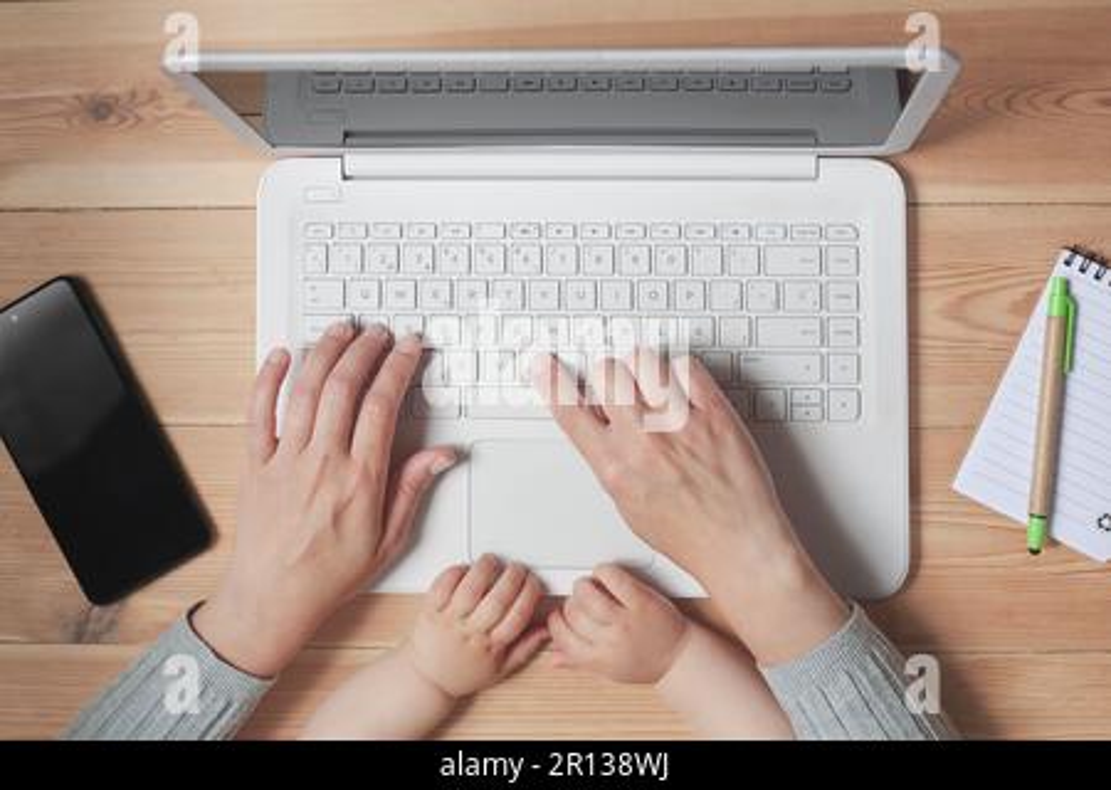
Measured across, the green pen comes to 1 centimetre.
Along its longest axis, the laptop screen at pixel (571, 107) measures 33 centimetres.
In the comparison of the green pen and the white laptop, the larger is the white laptop.
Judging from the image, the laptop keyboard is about 28 centimetres long.
